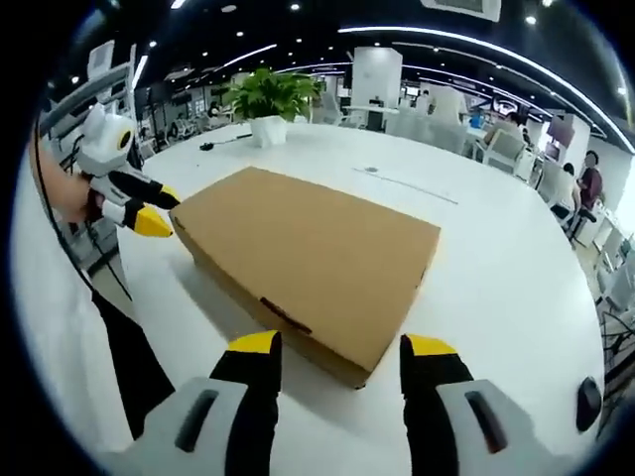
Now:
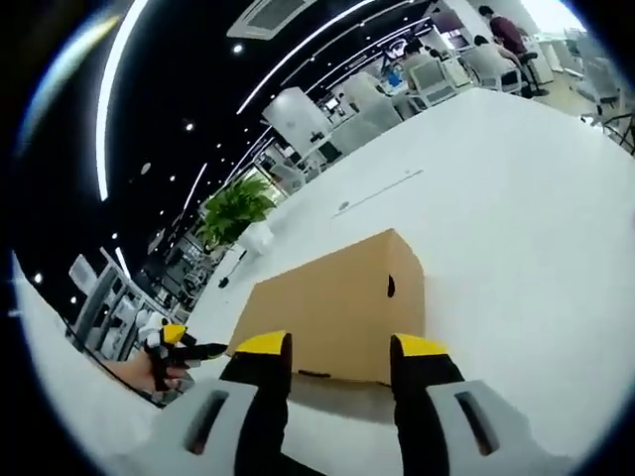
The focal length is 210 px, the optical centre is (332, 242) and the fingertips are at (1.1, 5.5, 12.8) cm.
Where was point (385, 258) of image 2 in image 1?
[429, 250]
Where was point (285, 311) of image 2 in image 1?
[273, 214]
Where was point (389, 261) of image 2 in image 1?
[430, 255]
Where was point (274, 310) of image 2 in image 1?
[259, 204]
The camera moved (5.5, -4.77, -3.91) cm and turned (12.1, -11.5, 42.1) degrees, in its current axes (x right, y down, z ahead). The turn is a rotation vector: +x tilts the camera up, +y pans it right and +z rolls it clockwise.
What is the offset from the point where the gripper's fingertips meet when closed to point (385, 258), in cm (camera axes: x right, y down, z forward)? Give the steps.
In image 1: (429, 250)
Lens distortion: small
Corrected for the turn = (429, 250) rotated by (-12.1, 11.5, -42.1) degrees = (475, 203)
Shift in x = 475 - 385 = 90 px
Pixels from centre = 475 - 332 = 143 px
Depth = (focal length · move right - pixels from centre · move ahead) / shift = (210 · 5.5 - 143 · (-3.91)) / 90 = (1155 - (-559.13)) / 90 = 1714.13 / 90 = 19.0 cm
Right of the camera = (x - centre x) · depth / focal length = (385 - 332) · 19.0 / 210 = 4.8 cm
Down from the camera = (y - centre y) · depth / focal length = (258 - 242) · 19.0 / 210 = 1.4 cm
From the fingertips = (right, down, depth) - fingertips = (4.8, 1.4, 19.0) - (1.1, 5.5, 12.8) = (3.7, -4.1, 6.2) cm
Is that point where the fingertips would close? no
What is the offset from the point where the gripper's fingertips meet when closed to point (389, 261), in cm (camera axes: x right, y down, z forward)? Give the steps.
In image 1: (430, 255)
Lens distortion: small
Corrected for the turn = (430, 255) rotated by (-12.1, 11.5, -42.1) degrees = (480, 206)
Shift in x = 480 - 389 = 91 px
Pixels from centre = 480 - 332 = 148 px
Depth = (focal length · move right - pixels from centre · move ahead) / shift = (210 · 5.5 - 148 · (-3.91)) / 91 = (1155 - (-578.68)) / 91 = 1733.68 / 91 = 19.1 cm
Right of the camera = (x - centre x) · depth / focal length = (389 - 332) · 19.1 / 210 = 5.2 cm
Down from the camera = (y - centre y) · depth / focal length = (261 - 242) · 19.1 / 210 = 1.7 cm
From the fingertips = (right, down, depth) - fingertips = (5.2, 1.7, 19.1) - (1.1, 5.5, 12.8) = (4.1, -3.8, 6.3) cm
Is that point where the fingertips would close? no
